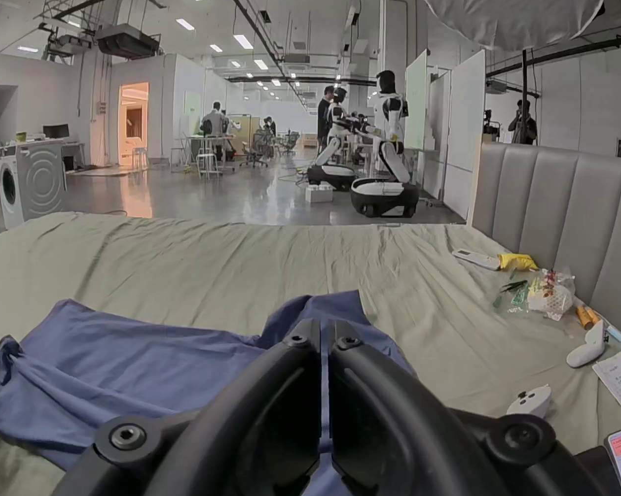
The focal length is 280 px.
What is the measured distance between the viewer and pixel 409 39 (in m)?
4.62

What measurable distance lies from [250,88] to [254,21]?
6.190 ft

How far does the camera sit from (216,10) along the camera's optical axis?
4930 mm

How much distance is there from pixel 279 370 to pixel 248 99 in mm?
7765

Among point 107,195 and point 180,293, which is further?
point 107,195

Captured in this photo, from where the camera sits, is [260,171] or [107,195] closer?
[107,195]

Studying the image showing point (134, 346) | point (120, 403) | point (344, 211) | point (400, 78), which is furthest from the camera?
point (400, 78)

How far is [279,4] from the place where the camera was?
204.66 inches

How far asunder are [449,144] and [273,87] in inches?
209.01

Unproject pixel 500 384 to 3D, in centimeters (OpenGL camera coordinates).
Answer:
(27.9, -22.2, -33.3)

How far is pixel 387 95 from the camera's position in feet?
8.20

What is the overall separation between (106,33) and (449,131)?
24.442 feet

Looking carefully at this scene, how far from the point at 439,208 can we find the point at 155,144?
257.51 inches

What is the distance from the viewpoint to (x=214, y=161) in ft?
17.16

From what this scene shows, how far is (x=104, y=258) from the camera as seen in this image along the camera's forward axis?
66.5 cm

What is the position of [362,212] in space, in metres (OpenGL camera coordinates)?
(0.568, 0.380, -2.986)

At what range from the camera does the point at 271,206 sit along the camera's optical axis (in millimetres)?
3399

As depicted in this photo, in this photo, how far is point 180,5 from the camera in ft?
15.04

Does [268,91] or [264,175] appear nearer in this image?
[264,175]

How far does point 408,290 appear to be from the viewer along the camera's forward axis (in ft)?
2.00

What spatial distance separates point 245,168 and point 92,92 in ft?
15.29

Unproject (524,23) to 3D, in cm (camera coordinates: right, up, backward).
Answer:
(83.1, 82.7, -61.0)

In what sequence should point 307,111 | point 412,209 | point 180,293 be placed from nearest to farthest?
1. point 180,293
2. point 412,209
3. point 307,111
